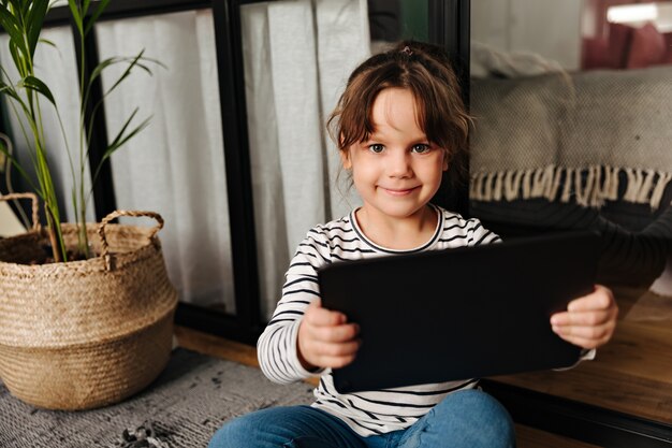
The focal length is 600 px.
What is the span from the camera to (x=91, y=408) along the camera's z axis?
1292 millimetres

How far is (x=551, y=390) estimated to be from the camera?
4.01ft

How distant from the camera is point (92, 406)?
1.28m

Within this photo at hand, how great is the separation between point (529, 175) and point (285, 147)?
0.68 meters

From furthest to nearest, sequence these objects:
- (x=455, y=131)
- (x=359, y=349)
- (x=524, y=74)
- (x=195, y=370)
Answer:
(x=524, y=74) > (x=195, y=370) > (x=455, y=131) > (x=359, y=349)

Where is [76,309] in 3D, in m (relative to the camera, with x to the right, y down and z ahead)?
(-0.52, 0.17, 1.20)

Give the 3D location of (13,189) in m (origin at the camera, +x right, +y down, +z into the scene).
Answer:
(-1.12, -0.12, 2.08)

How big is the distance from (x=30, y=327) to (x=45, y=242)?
35cm

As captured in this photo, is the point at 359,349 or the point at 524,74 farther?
the point at 524,74

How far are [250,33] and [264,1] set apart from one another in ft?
0.29

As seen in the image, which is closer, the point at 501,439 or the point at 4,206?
the point at 501,439

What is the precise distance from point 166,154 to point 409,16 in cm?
83

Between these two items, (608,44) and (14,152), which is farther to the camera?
(608,44)

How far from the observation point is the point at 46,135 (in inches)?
75.4

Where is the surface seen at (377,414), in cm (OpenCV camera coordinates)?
(6, 28, 90)

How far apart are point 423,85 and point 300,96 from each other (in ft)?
1.82

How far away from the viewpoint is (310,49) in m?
1.32

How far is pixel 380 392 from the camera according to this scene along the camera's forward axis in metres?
0.90

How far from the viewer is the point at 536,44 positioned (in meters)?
2.76

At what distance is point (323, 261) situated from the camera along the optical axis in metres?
0.91

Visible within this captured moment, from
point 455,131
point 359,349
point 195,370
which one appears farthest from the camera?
point 195,370

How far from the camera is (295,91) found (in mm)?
1368

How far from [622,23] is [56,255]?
2.15m
